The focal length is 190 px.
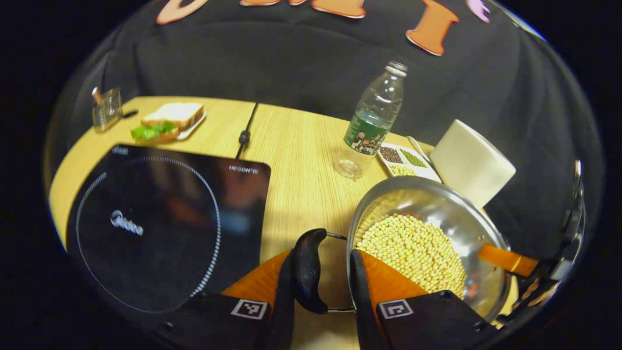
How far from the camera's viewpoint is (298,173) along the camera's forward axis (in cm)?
29.3

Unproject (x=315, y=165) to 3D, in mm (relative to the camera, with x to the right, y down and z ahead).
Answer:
(7, -19, 320)

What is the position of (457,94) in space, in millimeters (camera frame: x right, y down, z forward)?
(506, -319, 437)

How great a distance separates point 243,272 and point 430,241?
0.23 m

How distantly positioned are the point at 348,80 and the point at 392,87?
0.31 meters

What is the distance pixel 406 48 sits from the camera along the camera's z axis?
14.26 inches

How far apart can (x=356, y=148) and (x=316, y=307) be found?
239 mm

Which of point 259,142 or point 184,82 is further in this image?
point 184,82

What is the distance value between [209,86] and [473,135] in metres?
0.72

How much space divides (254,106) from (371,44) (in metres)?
0.38

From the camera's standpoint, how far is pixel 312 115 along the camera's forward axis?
0.48m

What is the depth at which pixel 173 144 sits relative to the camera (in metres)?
0.27

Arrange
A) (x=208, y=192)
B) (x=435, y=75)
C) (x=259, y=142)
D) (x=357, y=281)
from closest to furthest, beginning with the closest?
(x=357, y=281) → (x=208, y=192) → (x=259, y=142) → (x=435, y=75)

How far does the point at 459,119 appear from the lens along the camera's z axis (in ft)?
1.64

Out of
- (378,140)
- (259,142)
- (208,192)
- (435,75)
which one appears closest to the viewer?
(208,192)

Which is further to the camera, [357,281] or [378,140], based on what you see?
[378,140]

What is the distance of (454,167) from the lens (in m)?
0.32

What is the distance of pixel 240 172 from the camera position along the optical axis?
0.20 metres

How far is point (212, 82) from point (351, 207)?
55.9 cm

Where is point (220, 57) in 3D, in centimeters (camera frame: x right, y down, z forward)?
(-27.0, -38.5, 39.2)

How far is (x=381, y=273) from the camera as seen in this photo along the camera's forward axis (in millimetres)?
95

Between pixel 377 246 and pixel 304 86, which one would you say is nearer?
pixel 377 246

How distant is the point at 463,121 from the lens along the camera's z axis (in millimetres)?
500
